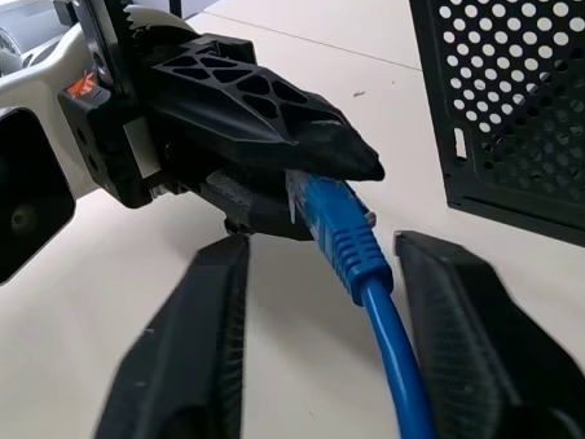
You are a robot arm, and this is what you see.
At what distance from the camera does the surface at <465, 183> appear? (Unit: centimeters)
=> roughly 24.8 cm
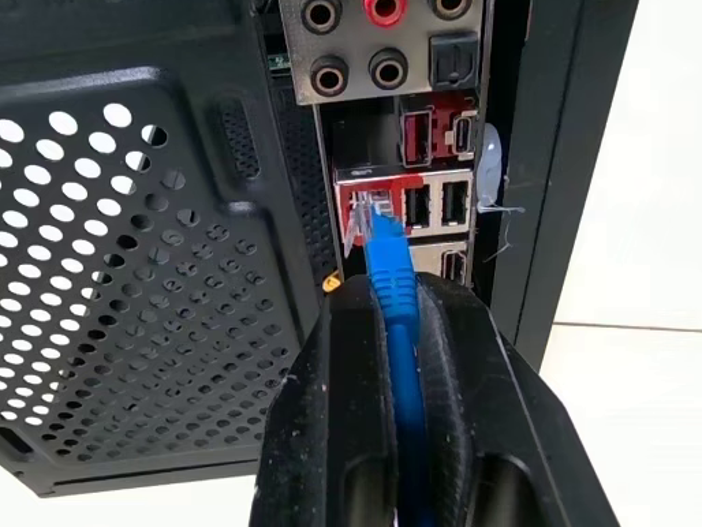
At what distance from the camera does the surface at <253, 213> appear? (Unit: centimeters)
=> roughly 11.9 cm
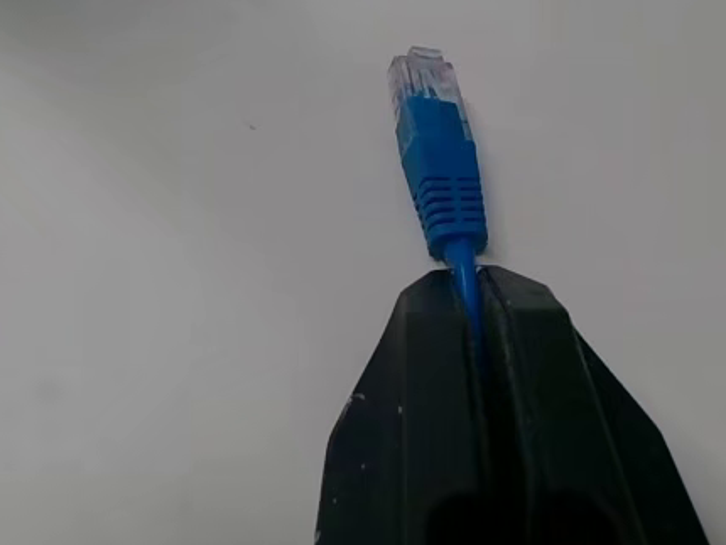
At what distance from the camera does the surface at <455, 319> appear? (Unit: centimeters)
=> roughly 7.8 cm
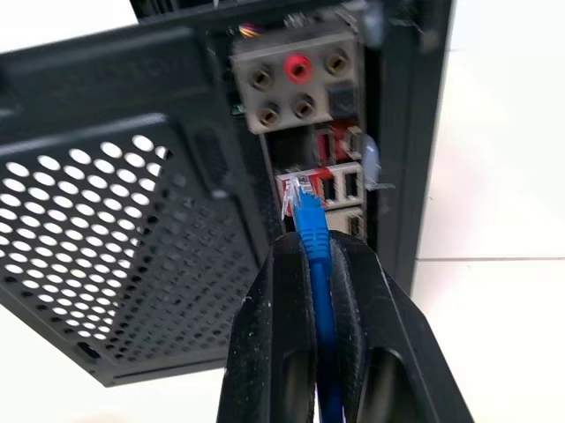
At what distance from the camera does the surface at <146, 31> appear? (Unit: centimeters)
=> roughly 9.2 cm
